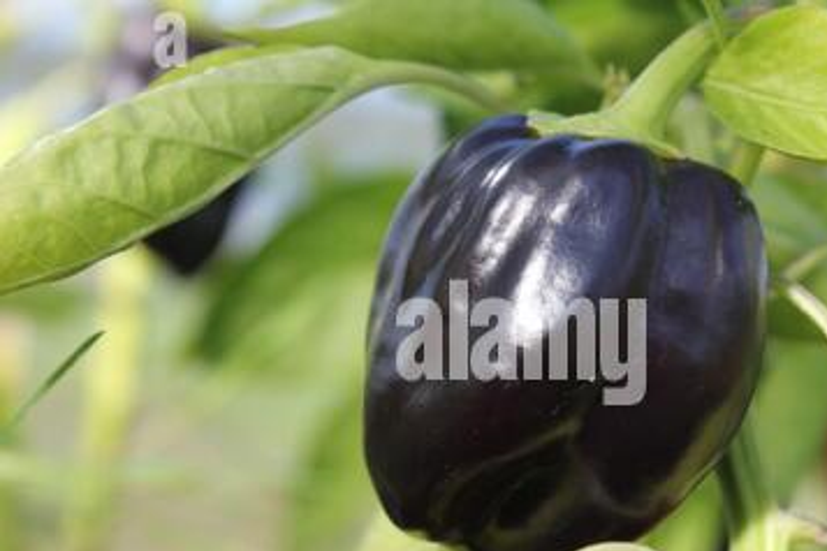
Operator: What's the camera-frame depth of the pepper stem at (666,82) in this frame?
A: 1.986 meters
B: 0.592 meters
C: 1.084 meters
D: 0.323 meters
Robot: B
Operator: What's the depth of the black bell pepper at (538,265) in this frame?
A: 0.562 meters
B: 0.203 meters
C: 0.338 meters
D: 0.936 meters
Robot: A
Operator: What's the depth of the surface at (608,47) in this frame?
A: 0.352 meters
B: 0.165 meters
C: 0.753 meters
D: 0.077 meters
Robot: C
